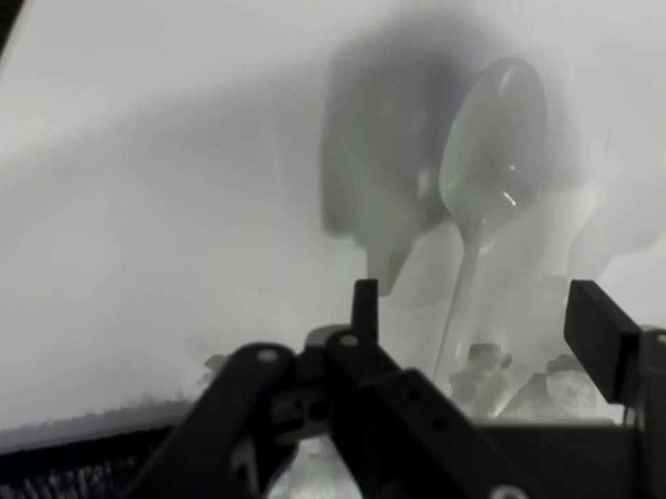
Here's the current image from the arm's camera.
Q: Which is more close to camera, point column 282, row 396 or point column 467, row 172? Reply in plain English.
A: Of point column 282, row 396 and point column 467, row 172, the lower depth value goes to point column 282, row 396.
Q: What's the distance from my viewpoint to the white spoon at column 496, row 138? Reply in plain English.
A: The white spoon at column 496, row 138 lies at roughly 6.0 inches from the camera.
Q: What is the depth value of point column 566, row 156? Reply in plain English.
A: Looking through the camera, point column 566, row 156 is about 6.1 inches away.
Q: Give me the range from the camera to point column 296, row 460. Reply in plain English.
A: In this image, the depth of point column 296, row 460 is roughly 7.5 inches.
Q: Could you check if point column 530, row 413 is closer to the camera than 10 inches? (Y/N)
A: Y
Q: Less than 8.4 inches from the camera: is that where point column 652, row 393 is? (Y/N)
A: Y
